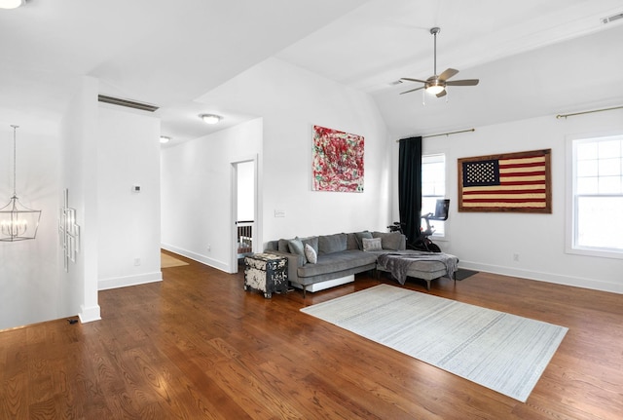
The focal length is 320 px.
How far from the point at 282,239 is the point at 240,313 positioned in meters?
1.61

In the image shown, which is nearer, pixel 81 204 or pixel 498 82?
pixel 81 204

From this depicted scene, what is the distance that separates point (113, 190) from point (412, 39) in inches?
194

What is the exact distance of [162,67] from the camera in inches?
126

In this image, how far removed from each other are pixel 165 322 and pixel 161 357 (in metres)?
0.84

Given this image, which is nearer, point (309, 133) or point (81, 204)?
point (81, 204)

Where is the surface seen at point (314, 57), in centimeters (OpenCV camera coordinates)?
(5, -245, 511)

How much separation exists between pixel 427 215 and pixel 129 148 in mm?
5549

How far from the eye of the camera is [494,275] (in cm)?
589

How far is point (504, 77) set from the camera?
17.2 feet

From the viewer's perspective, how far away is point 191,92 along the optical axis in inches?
154

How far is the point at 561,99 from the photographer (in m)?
5.12

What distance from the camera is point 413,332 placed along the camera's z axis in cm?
331

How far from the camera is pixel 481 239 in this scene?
6.23 meters

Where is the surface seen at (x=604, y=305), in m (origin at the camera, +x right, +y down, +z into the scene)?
(3.89, 1.27, 4.21)

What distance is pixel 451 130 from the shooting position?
6527mm

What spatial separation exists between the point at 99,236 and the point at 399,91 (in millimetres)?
5955

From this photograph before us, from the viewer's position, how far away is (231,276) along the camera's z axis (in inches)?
222

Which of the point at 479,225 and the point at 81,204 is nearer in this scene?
the point at 81,204

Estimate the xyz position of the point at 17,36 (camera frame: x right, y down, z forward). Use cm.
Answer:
(-242, -142, 261)

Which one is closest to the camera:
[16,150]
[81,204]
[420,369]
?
[420,369]

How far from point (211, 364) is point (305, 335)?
97 cm

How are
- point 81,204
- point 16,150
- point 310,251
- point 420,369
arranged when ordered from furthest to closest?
point 16,150, point 310,251, point 81,204, point 420,369
